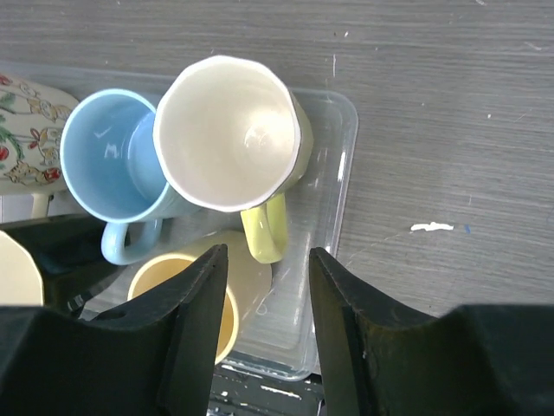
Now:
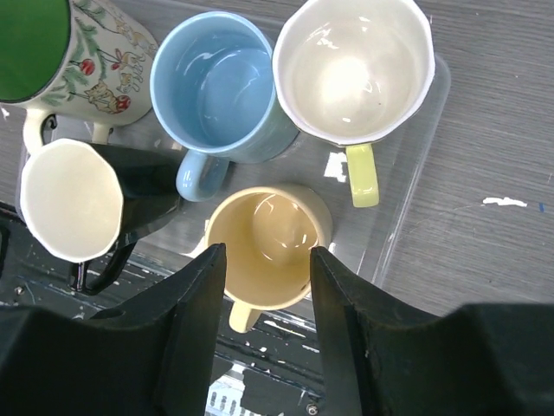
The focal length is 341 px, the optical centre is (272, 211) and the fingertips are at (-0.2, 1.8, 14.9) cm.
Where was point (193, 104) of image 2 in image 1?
[121, 169]
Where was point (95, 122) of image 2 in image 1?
[33, 193]
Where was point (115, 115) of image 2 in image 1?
[49, 185]
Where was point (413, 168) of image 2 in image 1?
[338, 203]
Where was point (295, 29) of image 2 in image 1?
[171, 107]
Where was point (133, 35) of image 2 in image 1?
[52, 109]
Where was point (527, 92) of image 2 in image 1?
[436, 118]
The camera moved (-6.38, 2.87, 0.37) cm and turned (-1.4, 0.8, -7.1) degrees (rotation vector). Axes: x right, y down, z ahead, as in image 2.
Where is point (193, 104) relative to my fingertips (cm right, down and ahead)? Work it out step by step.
In image 1: (121, 169)
Lens distortion: small
With the camera's turn undone = (121, 169) rotated by (1.4, -0.8, 7.1) degrees = (122, 141)
Disparity in x = 122 - 193 = -71 px
Pixels from centre = 122 - 272 = -150 px
Depth = (focal length * move right - pixels from centre * move ahead) / disparity = (341 * (-6.38) - (-150) * 0.37) / (-71) = (-2175.58 - (-55.5)) / (-71) = -2120.08 / (-71) = 29.9 cm
Right of the camera = (x - centre x) * depth / focal length = (193 - 272) * 29.9 / 341 = -6.9 cm
Down from the camera = (y - centre y) * depth / focal length = (104 - 211) * 29.9 / 341 = -9.4 cm
From the fingertips = (right, down, depth) - fingertips = (-6.9, -9.4, 29.9) - (-0.2, 1.8, 14.9) = (-6.7, -11.2, 15.0) cm
Between the fingers? no
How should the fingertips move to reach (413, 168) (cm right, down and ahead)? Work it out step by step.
In image 1: (338, 203)
Lens distortion: small
With the camera's turn undone = (338, 203) rotated by (1.4, -0.8, 7.1) degrees = (334, 203)
Disparity in x = 334 - 413 = -79 px
Pixels from centre = 334 - 272 = 62 px
Depth = (focal length * move right - pixels from centre * move ahead) / disparity = (341 * (-6.38) - 62 * 0.37) / (-79) = (-2175.58 - 22.94) / (-79) = -2198.52 / (-79) = 27.8 cm
Right of the camera = (x - centre x) * depth / focal length = (413 - 272) * 27.8 / 341 = 11.5 cm
Down from the camera = (y - centre y) * depth / focal length = (168 - 211) * 27.8 / 341 = -3.5 cm
From the fingertips = (right, down, depth) - fingertips = (11.5, -3.5, 27.8) - (-0.2, 1.8, 14.9) = (11.7, -5.3, 12.9) cm
Between the fingers? no
